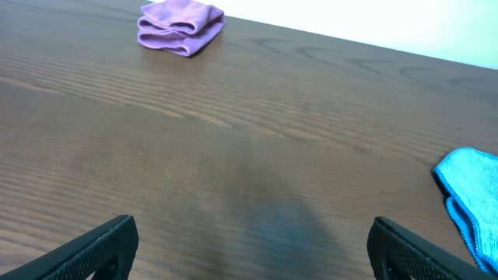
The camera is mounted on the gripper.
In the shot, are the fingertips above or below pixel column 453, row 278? Above.
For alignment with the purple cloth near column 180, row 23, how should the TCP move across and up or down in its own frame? 4.5 in to the left, 2.5 in up.
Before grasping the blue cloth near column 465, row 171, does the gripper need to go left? No.
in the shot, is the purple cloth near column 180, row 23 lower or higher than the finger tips Higher.
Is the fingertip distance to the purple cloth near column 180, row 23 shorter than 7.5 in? No.
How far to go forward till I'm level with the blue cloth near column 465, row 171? 7.4 in.
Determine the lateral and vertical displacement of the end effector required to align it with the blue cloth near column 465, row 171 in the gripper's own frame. 10.4 in to the right, 3.8 in down.
